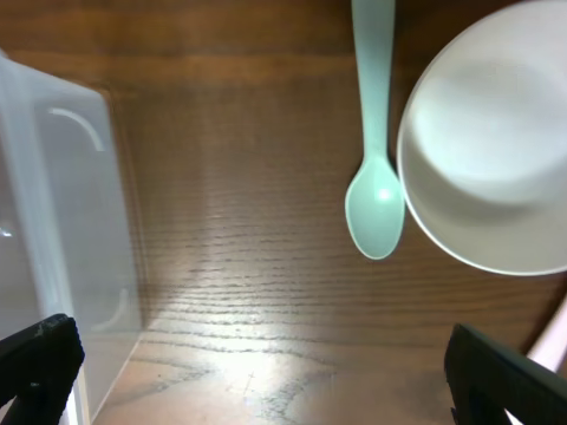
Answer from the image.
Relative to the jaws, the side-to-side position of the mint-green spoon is 6.5 cm right.
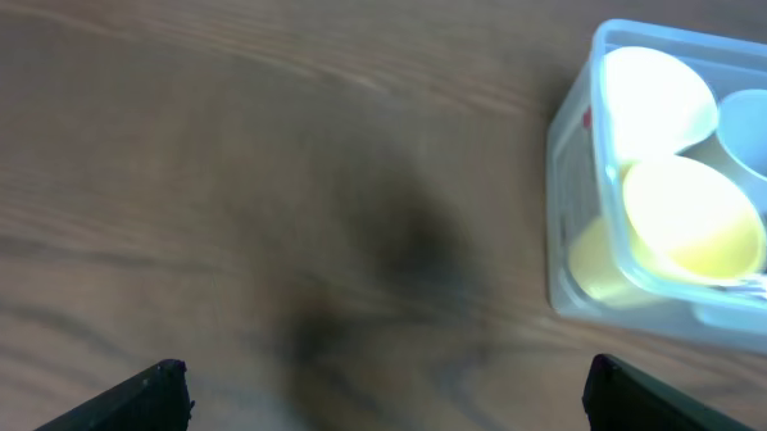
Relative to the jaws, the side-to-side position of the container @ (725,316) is 16.7 cm right.
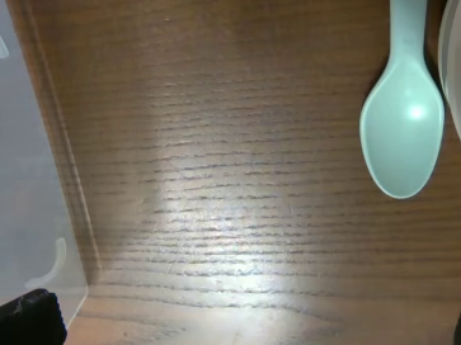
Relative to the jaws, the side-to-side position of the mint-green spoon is 5.9 cm right.
